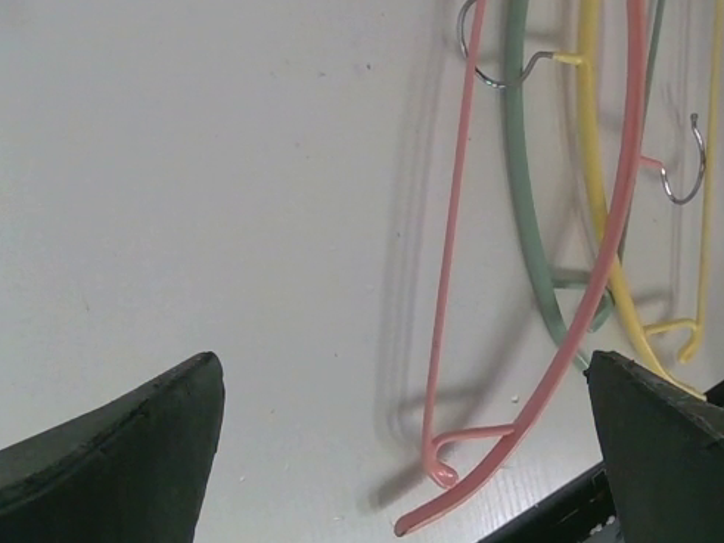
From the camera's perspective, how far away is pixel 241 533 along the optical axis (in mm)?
280

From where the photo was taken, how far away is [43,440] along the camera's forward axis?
9.7cm

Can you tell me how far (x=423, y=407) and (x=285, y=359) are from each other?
8.2 centimetres

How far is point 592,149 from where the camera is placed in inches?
13.62

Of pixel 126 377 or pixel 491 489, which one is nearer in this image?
pixel 126 377

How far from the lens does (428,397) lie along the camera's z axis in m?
0.307

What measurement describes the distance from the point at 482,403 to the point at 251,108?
0.634 ft

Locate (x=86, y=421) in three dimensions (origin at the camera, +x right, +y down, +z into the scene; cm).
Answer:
(-4.4, 2.4, 10.5)

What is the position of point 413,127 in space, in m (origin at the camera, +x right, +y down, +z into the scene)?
(0.025, -0.069, 0.305)

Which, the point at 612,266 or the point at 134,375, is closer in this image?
the point at 134,375

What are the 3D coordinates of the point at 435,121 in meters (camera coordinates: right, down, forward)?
(0.037, -0.073, 0.311)

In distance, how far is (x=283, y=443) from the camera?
0.287 metres

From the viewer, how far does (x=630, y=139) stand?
0.350m

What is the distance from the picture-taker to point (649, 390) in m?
0.110

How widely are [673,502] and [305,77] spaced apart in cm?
22.8

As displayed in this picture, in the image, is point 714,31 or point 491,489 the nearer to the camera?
point 491,489

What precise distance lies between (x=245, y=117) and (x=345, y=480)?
0.567 feet

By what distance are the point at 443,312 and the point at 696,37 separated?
0.269m

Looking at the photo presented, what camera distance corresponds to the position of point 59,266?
9.39 inches

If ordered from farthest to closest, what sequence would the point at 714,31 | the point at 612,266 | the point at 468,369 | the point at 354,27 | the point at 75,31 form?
1. the point at 714,31
2. the point at 612,266
3. the point at 468,369
4. the point at 354,27
5. the point at 75,31

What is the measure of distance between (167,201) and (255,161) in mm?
40

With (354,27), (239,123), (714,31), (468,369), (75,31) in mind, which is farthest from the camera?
(714,31)

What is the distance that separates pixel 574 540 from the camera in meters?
0.388
